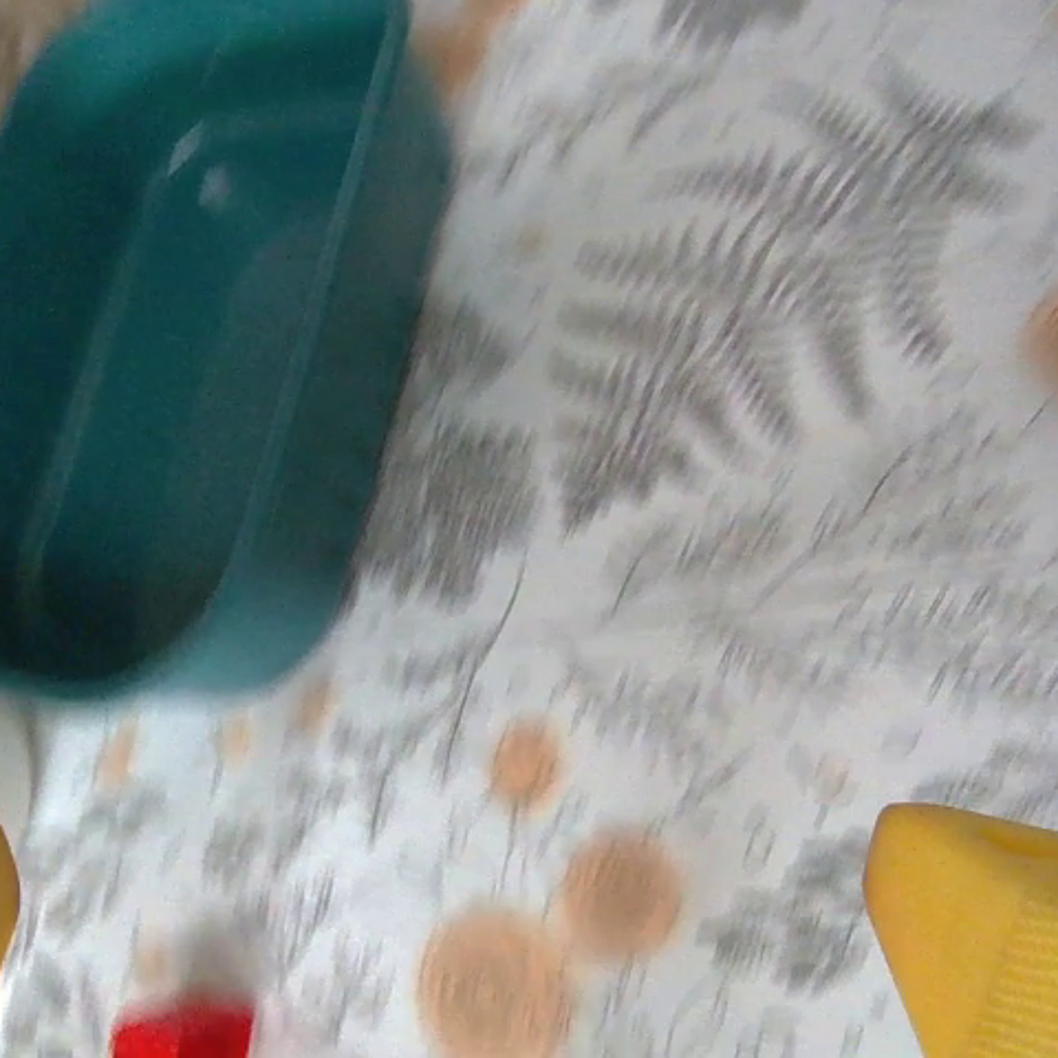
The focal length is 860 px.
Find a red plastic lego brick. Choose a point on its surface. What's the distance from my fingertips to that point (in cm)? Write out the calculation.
Where the fingertips would meet: pixel (442, 856), depth ≈ 9.3 cm
Red plastic lego brick: pixel (201, 1026), depth ≈ 22.0 cm
Ahead = object depth - fingertip depth = 22.0 - 9.3 = 12.7 cm
Right of the fingertips ≈ -6.1 cm
Down from the fingertips ≈ 9.3 cm
Distance = sqrt(ahead^2 + right^2 + down^2) = sqrt(12.7^2 + (-6.1)^2 + 9.3^2) = 16.9 cm
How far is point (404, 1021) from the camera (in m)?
0.217
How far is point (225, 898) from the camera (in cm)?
24.8
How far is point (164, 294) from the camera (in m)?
0.333
